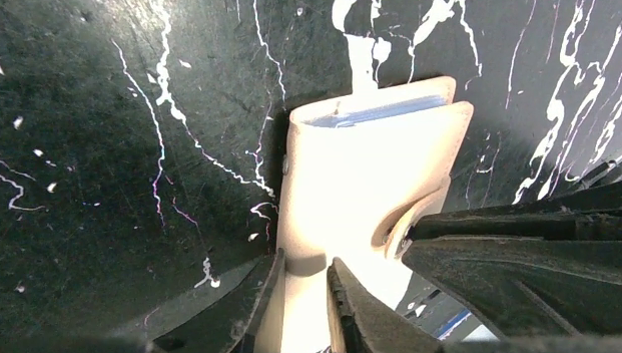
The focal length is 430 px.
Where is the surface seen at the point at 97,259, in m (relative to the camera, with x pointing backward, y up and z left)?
(-0.113, -0.022, 0.057)

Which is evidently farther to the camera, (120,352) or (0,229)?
(0,229)

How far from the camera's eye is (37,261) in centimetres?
10.3

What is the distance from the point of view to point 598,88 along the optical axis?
0.27m

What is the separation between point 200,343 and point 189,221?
0.06 meters

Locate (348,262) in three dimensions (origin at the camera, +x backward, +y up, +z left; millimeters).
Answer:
(-161, -32, -14)

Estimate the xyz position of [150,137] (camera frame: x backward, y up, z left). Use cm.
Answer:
(-10.6, 0.9, 3.9)

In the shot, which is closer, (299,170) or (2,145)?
(2,145)

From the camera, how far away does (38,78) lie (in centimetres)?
8.5

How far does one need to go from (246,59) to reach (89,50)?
37mm

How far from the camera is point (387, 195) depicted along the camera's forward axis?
15.4 centimetres

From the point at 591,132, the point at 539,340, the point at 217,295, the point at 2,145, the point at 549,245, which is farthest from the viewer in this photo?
the point at 591,132

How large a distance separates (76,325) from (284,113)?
0.279 feet

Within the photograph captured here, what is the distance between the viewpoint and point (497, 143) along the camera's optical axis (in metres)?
0.23

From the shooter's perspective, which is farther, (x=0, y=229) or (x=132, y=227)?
(x=132, y=227)

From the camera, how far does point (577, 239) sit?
0.446 ft

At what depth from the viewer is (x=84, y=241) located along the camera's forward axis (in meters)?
0.11

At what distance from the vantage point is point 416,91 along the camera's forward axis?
15.4cm

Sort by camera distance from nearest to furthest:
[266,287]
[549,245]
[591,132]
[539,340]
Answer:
1. [539,340]
2. [266,287]
3. [549,245]
4. [591,132]

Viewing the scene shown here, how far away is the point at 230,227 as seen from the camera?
0.452 feet

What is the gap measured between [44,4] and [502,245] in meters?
0.13

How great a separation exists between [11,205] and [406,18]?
4.69 inches

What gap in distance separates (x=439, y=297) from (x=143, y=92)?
0.26 m
